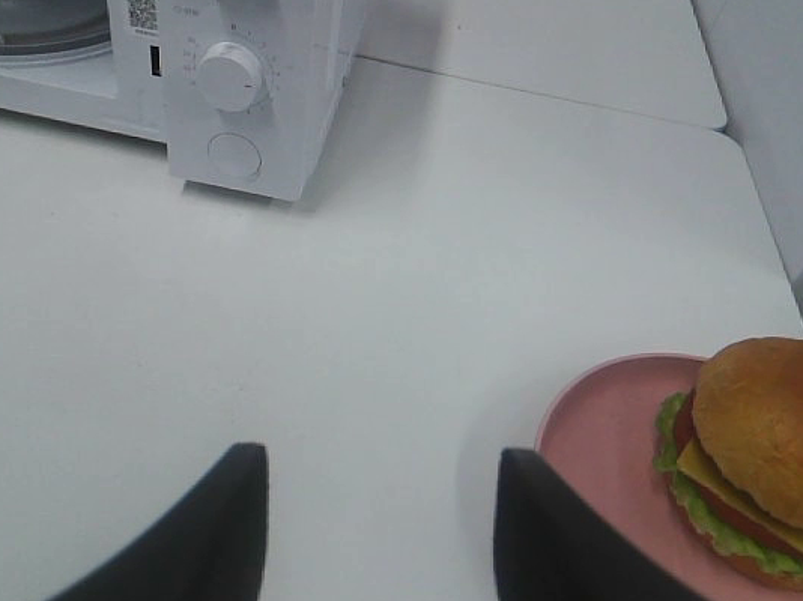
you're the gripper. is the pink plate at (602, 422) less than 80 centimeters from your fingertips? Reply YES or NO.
YES
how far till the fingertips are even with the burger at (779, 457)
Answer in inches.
8.0
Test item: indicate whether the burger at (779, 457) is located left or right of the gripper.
right
